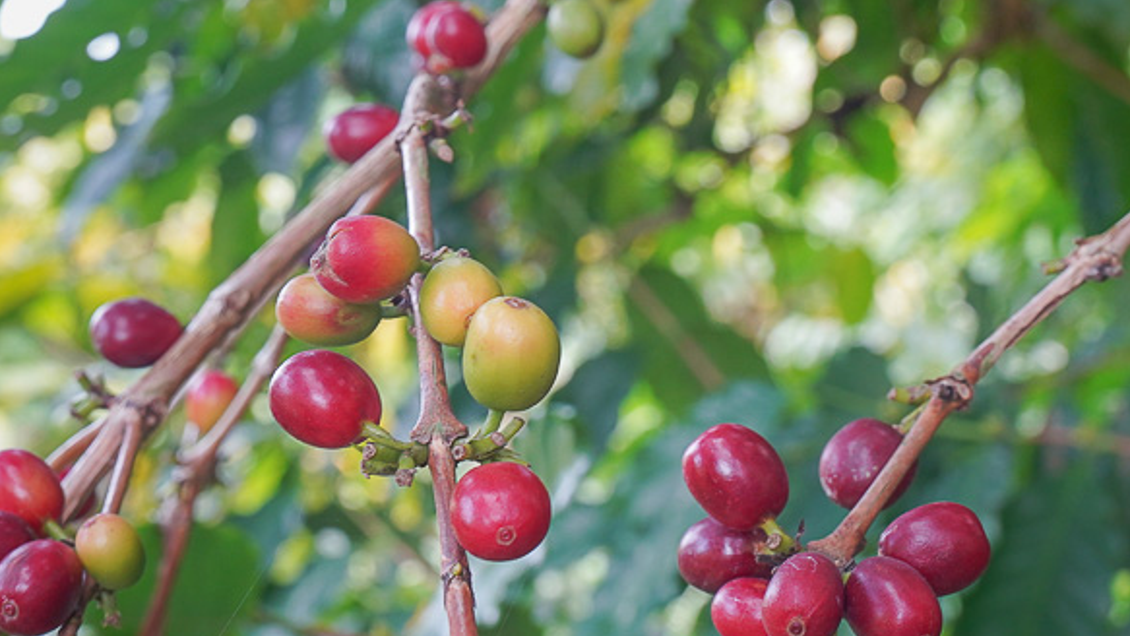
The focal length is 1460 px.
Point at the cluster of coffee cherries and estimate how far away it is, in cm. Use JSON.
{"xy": [446, 317], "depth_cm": 22.5}
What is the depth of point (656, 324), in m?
0.679
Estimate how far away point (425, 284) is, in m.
0.231
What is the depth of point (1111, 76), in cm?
73.5
